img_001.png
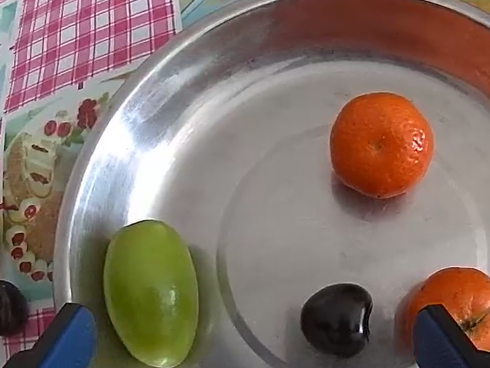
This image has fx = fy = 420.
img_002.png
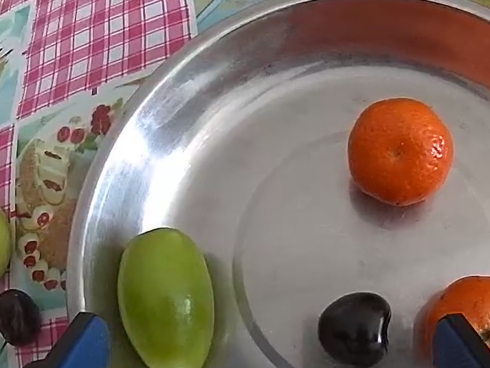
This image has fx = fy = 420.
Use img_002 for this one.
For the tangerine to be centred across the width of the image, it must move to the left.
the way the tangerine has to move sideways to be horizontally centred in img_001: left.
